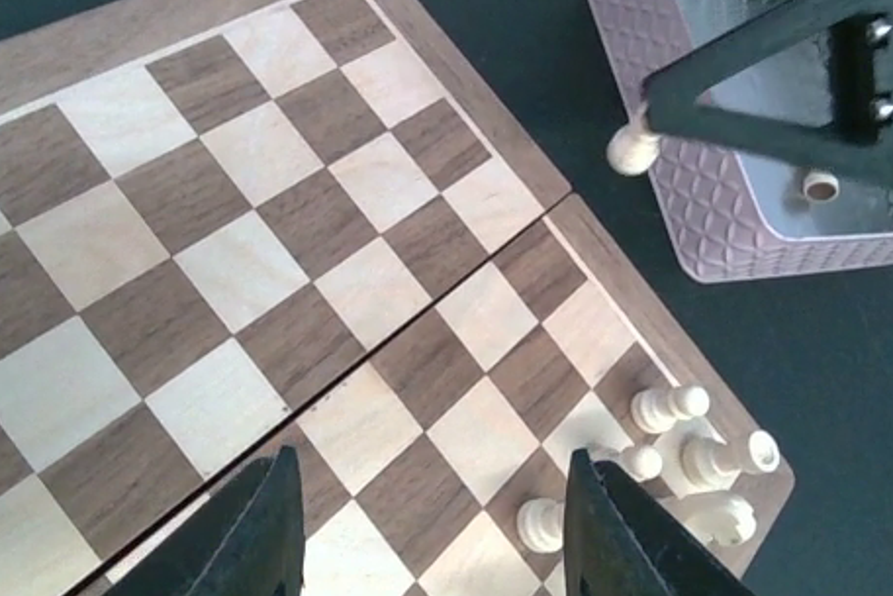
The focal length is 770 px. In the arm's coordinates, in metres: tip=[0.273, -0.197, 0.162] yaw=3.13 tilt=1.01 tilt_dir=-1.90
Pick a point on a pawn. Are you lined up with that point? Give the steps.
Pawn: pixel (657, 406)
Where the gripper would land if it went straight down: (220, 569)
Gap right in the picture ~ 0.140 m
Gap up in the picture ~ 0.057 m
Picture right, in the arm's axes = (cos(yaw), sin(yaw)) = (cos(3.13), sin(3.13)) = (-1.000, 0.012)
Picture up, in the arm's axes = (-sin(yaw), cos(yaw)) = (-0.012, -1.000)
Move = gap right * picture right + gap up * picture up = 0.140 * (-1.000, 0.012) + 0.057 * (-0.012, -1.000) = (-0.141, -0.055) m
Goal = tip + move = (0.273, -0.197) + (-0.141, -0.055) = (0.132, -0.252) m
Distance to move = sqrt((-0.141)**2 + (-0.055)**2) = 0.151 m
Lined up (within 0.02 m)? 0.151 >= 0.02, so no
